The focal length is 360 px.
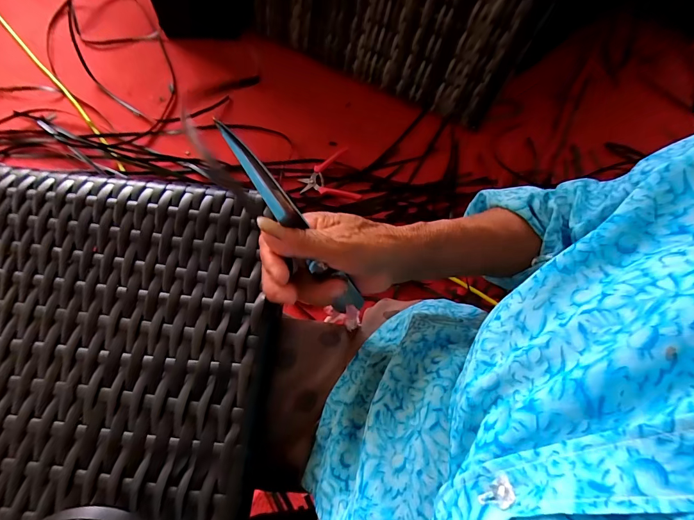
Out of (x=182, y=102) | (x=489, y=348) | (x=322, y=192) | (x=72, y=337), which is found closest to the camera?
(x=489, y=348)

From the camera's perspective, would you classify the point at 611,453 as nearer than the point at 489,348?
Yes

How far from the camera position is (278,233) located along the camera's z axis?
9.35 inches

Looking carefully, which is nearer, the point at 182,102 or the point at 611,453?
the point at 611,453

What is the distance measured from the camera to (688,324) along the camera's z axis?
133 millimetres

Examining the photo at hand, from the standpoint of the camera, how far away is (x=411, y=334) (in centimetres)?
29.9

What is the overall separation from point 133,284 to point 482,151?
32.29 inches

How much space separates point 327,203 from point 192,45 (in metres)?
0.538

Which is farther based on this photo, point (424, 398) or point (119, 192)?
point (119, 192)

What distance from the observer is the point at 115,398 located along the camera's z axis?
26.3cm

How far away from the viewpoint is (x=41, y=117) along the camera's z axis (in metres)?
0.805

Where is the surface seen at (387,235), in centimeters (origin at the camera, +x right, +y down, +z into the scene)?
(3.0, -1.8, 26.2)

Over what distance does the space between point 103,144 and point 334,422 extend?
2.734ft

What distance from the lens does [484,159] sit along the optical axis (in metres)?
0.866

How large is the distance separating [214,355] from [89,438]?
4.01 inches

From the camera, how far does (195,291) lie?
0.942ft

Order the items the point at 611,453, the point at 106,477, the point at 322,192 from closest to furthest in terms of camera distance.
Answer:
the point at 611,453 → the point at 106,477 → the point at 322,192

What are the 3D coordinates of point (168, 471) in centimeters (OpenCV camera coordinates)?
(-12.4, 14.7, 24.7)

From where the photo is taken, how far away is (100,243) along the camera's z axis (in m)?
0.296

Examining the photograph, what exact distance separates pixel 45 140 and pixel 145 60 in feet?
1.015

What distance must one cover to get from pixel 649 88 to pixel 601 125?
0.810 feet

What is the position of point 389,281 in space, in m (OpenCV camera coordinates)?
(0.034, 0.017, 0.284)

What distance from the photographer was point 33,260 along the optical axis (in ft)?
0.965
